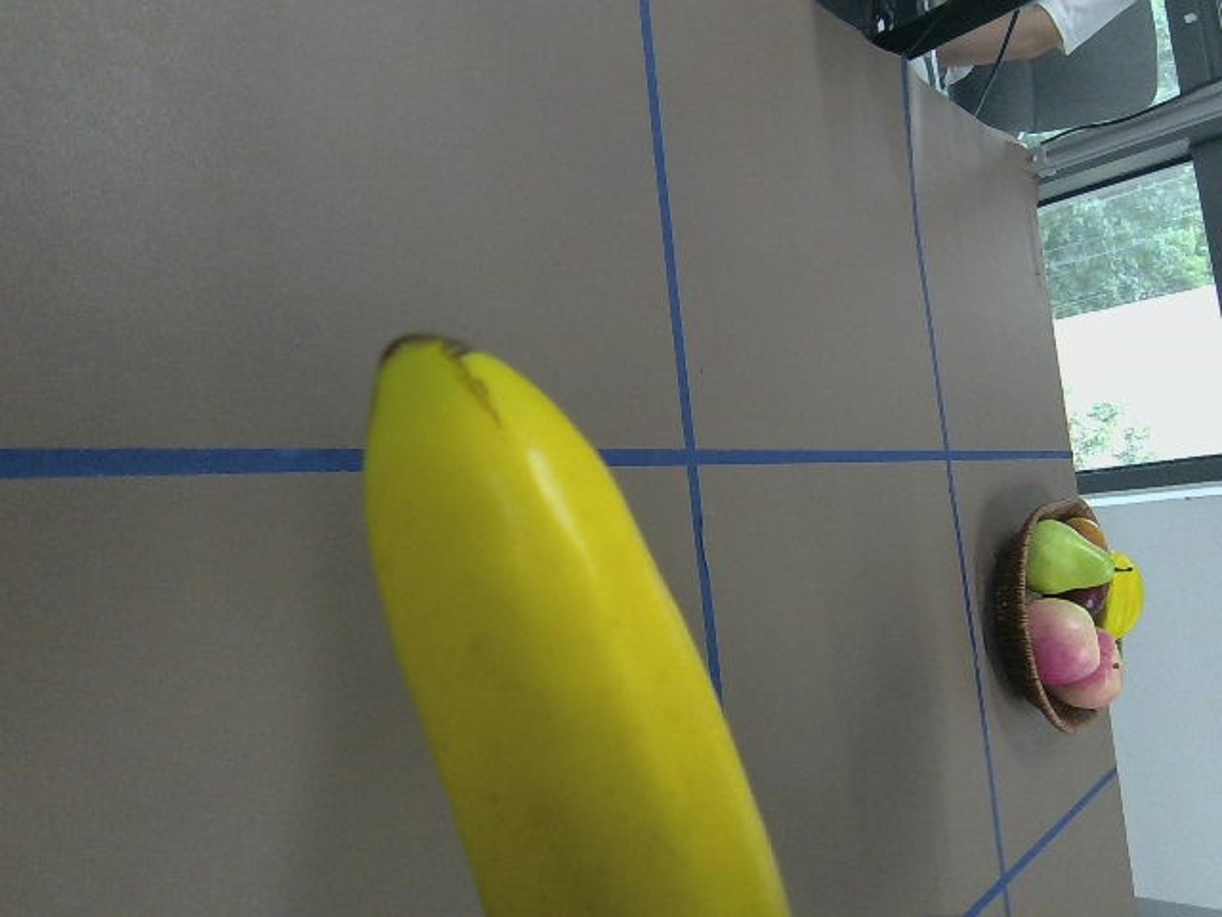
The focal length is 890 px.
Farther one, the green pear or the banana near column 579, row 734? Answer: The green pear is farther.
What gripper opening do I need for the apple near column 1058, row 625? I need it in cm. Answer: 7 centimeters, roughly.
Jaw opening for the green pear? I need it in cm. Answer: My estimate is 7 centimeters.
